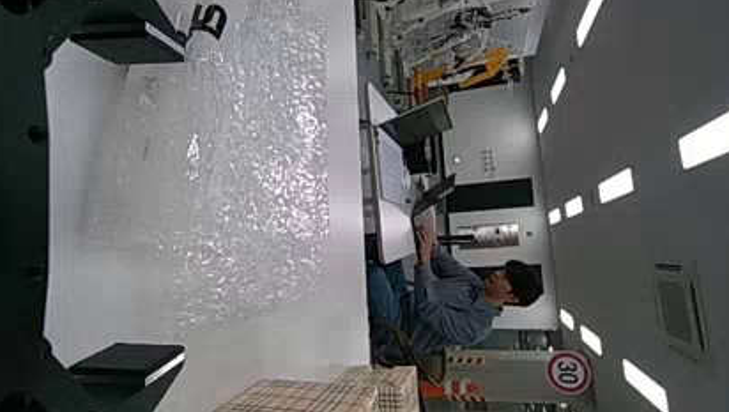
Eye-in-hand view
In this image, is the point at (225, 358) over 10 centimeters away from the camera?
yep
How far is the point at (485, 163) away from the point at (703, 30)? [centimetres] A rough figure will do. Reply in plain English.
My estimate is 475 centimeters.
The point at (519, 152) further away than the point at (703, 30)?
yep
